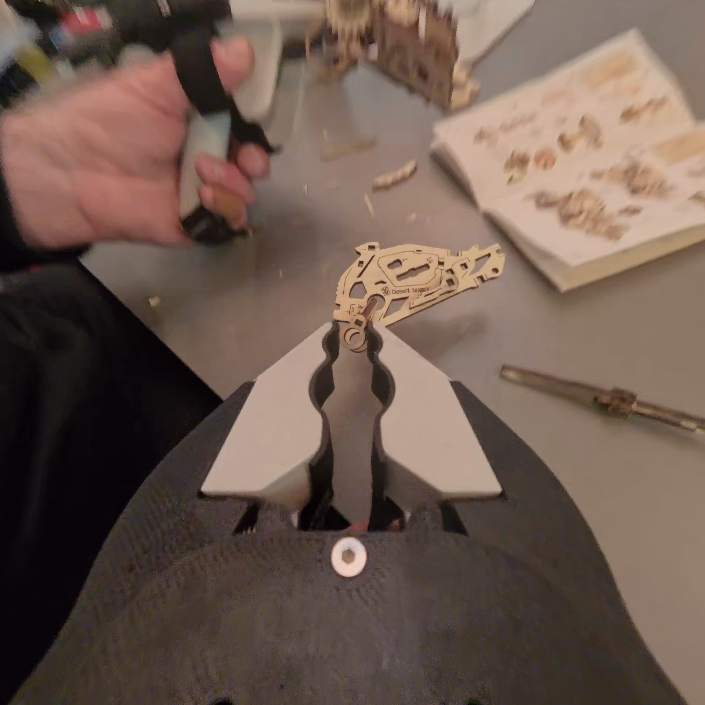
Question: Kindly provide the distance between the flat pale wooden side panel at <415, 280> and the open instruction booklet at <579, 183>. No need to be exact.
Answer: About 6 inches.

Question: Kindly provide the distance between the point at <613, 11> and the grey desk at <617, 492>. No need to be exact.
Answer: About 18 inches.

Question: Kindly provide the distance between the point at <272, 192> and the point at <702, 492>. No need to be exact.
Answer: About 13 inches.

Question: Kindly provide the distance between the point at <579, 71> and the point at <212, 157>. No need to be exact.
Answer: About 11 inches.

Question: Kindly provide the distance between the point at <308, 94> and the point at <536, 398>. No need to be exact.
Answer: About 16 inches.

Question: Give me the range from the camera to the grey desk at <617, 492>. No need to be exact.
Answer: About 5 inches.

